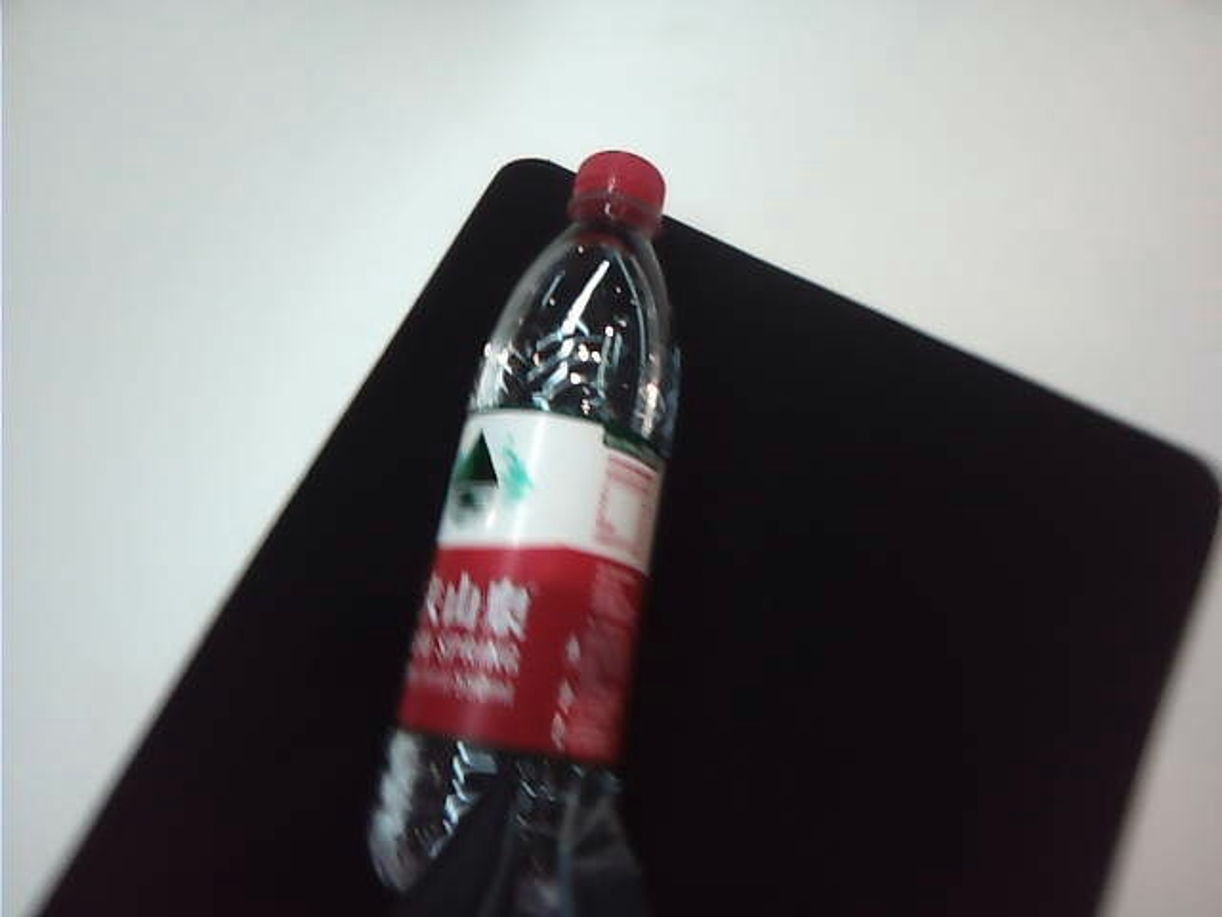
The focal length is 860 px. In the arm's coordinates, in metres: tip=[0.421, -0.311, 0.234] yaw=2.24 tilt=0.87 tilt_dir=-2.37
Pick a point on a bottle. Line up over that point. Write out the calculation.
Bottle: pixel (520, 669)
Spot straight below the gripper: (656, 795)
Error right in the image ≈ -0.030 m
Error up in the image ≈ 0.029 m
Image right, in the arm's axes = (cos(yaw), sin(yaw)) = (cos(2.24), sin(2.24)) = (-0.620, 0.784)
Image up, in the arm's axes = (-sin(yaw), cos(yaw)) = (-0.784, -0.620)
Move = error right × image right + error up × image up = -0.030 × (-0.620, 0.784) + 0.029 × (-0.784, -0.620) = (-0.004, -0.041) m
New position = tip + move = (0.421, -0.311) + (-0.004, -0.041) = (0.417, -0.352) m
Length of the move = √((-0.004)² + (-0.041)²) = 0.041 m
Already lined up (within 0.02 m)? 0.041 ≥ 0.02, so no
